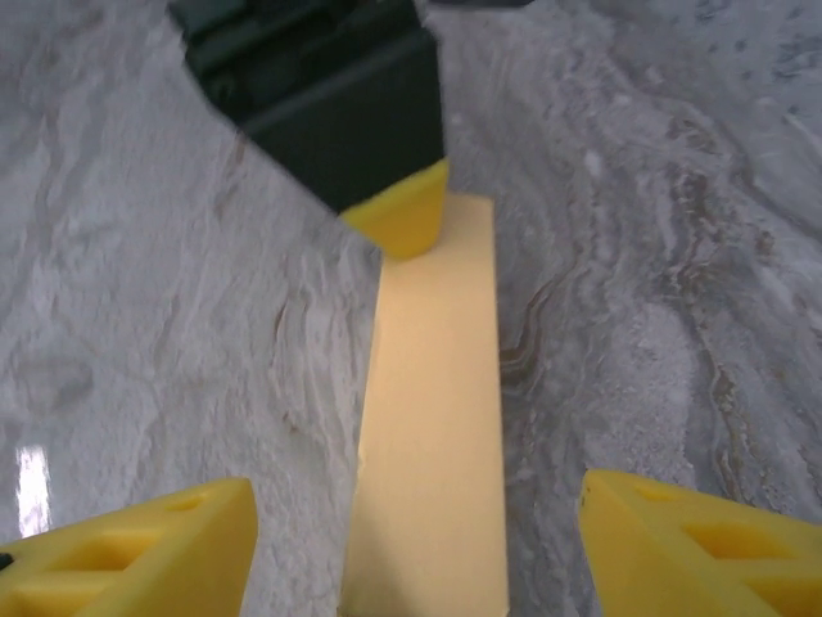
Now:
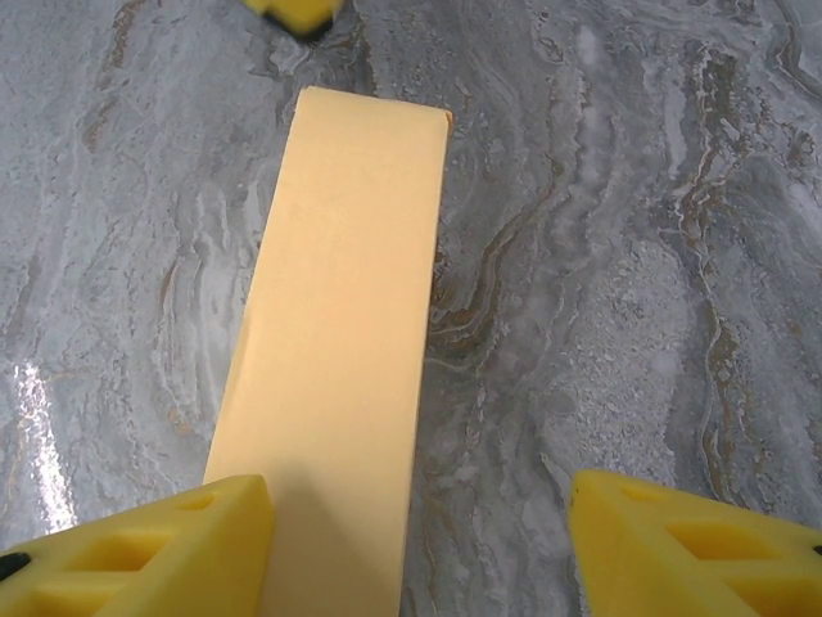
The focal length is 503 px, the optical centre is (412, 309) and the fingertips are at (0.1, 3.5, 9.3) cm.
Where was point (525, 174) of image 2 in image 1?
[554, 251]
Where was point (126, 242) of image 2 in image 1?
[246, 287]
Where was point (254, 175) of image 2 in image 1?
[345, 243]
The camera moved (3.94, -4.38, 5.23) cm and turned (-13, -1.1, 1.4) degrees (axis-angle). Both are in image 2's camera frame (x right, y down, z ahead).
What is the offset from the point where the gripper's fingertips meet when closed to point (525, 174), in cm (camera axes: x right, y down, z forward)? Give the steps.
In image 1: (554, 251)
Lens distortion: small
With the camera's turn undone = (554, 251) rotated by (13, 1.1, -1.4) degrees = (570, 126)
Shift in y = 126 - 174 = -48 px
Pixels from centre = 126 - 309 = -183 px
Depth = (focal length * move down - pixels from centre * move ahead) / shift = (503 * (-4.38) - (-183) * 5.23) / (-48) = (-2203.14 - (-957.09)) / (-48) = -1246.05 / (-48) = 26.0 cm
Right of the camera = (x - centre x) * depth / focal length = (525 - 412) * 26.0 / 503 = 5.8 cm
Down from the camera = (y - centre y) * depth / focal length = (174 - 309) * 26.0 / 503 = -7.0 cm
Offset = (right, down, depth) - fingertips = (5.8, -7.0, 26.0) - (0.1, 3.5, 9.3) = (5.7, -10.5, 16.7) cm
Between the fingers? no
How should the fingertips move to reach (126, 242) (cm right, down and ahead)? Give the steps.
In image 1: (246, 287)
Lens distortion: small
With the camera's turn undone = (246, 287) rotated by (13, 1.1, -1.4) degrees = (249, 174)
Shift in x = 249 - 126 = 123 px
Pixels from centre = 249 - 412 = -163 px
Depth = (focal length * move right - pixels from centre * move ahead) / shift = (503 * 3.94 - (-163) * 5.23) / 123 = (1981.82 - (-852.49)) / 123 = 2834.31 / 123 = 23.0 cm
Right of the camera = (x - centre x) * depth / focal length = (126 - 412) * 23.0 / 503 = -13.1 cm
Down from the camera = (y - centre y) * depth / focal length = (242 - 309) * 23.0 / 503 = -3.1 cm
Offset = (right, down, depth) - fingertips = (-13.1, -3.1, 23.0) - (0.1, 3.5, 9.3) = (-13.2, -6.6, 13.7) cm
Between the fingers? no
